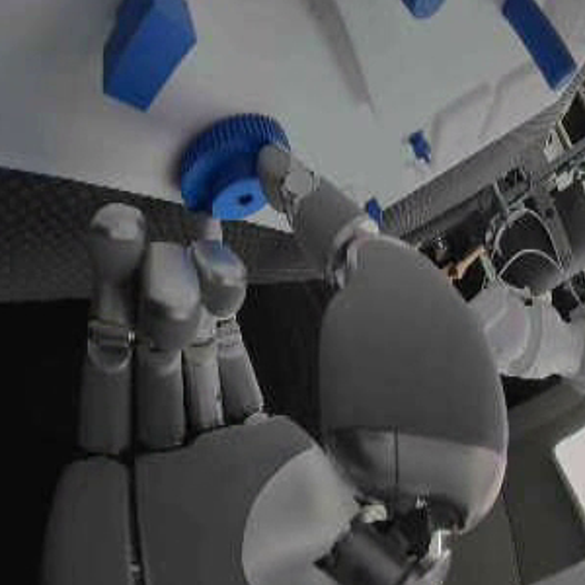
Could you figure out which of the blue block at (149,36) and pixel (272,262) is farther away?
pixel (272,262)
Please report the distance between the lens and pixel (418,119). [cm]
about 16.4 centimetres
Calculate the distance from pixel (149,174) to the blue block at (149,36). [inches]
about 3.3 inches
